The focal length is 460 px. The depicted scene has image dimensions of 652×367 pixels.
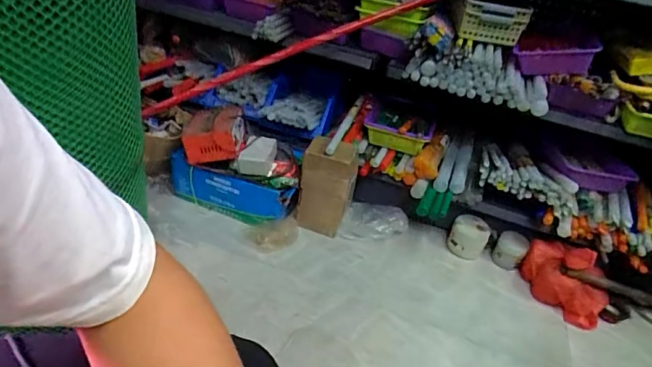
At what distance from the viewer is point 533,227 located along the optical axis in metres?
1.197

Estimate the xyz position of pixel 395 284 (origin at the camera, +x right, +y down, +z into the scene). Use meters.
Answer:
(0.178, 0.258, 1.179)

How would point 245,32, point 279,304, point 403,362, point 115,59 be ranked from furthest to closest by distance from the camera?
point 245,32
point 279,304
point 403,362
point 115,59

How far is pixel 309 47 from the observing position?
1142mm

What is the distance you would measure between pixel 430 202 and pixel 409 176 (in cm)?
9.2

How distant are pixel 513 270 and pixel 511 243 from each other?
0.249 ft

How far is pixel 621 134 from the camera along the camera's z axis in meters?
1.035

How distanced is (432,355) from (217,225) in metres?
0.621

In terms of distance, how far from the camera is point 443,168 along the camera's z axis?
121.9 cm

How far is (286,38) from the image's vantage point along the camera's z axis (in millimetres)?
1142

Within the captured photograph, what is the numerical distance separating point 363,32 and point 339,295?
2.089ft

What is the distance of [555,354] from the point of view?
3.393ft

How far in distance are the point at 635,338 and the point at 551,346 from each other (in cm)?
24.2

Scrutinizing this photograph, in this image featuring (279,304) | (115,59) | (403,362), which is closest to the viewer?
(115,59)

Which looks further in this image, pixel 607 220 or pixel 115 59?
pixel 607 220

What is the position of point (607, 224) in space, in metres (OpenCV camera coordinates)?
(0.690, 0.101, 1.130)

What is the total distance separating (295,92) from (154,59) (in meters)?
0.421

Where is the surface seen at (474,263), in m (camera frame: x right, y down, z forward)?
(0.412, 0.222, 1.277)

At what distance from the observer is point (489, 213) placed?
1231 mm

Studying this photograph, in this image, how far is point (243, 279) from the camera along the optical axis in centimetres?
112.3

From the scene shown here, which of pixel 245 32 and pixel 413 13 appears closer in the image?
pixel 413 13

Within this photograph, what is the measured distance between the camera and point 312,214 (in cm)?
128.2

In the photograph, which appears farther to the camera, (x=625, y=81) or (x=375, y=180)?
(x=375, y=180)
